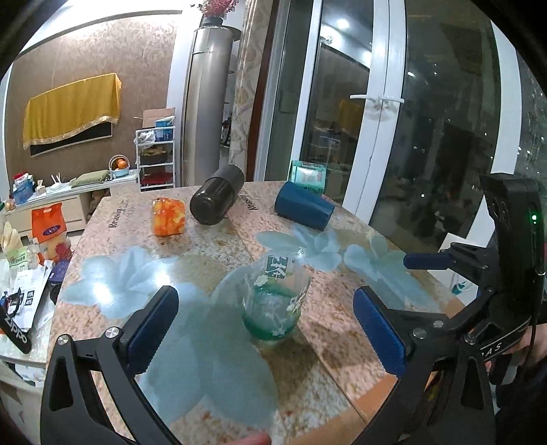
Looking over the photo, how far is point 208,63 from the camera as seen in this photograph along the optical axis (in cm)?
122.1

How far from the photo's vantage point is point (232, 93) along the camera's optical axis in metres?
1.538

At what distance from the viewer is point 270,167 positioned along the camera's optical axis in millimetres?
1840

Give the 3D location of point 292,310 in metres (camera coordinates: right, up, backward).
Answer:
(0.021, -0.076, -0.182)

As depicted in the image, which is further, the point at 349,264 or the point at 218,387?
the point at 349,264

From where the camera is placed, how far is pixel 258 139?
168.3cm

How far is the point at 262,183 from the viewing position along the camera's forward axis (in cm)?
64.3

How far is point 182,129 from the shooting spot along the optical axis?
4.925 feet

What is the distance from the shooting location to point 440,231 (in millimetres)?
663

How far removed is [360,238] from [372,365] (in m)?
0.295

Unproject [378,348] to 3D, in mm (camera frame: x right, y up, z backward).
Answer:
(49, -54, -74)

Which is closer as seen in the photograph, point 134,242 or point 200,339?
point 200,339

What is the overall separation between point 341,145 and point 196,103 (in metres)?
1.136

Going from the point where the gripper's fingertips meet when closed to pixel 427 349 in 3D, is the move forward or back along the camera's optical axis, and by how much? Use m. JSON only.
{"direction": "back", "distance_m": 0.080}

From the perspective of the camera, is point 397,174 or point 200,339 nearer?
point 200,339

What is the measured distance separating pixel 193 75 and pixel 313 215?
1.605 metres

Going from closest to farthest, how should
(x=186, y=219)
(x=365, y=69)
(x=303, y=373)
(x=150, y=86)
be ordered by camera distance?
(x=303, y=373) < (x=186, y=219) < (x=365, y=69) < (x=150, y=86)

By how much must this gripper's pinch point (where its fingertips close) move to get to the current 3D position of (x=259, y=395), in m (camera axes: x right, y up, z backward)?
(-0.009, -0.122, -0.020)

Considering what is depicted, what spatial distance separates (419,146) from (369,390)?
2.700 ft

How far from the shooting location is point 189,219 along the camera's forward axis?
403 mm

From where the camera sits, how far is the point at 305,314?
24.6 centimetres

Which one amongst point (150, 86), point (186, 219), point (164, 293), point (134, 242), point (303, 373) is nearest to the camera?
point (164, 293)

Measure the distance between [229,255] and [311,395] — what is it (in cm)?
23.5

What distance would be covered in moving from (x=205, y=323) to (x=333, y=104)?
1.197 meters

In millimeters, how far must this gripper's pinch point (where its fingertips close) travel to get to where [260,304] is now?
60

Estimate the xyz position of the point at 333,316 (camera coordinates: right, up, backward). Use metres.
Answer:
(0.084, -0.114, -0.247)

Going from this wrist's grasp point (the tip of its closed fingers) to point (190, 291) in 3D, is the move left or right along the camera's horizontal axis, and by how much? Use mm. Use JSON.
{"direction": "left", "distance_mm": 102}
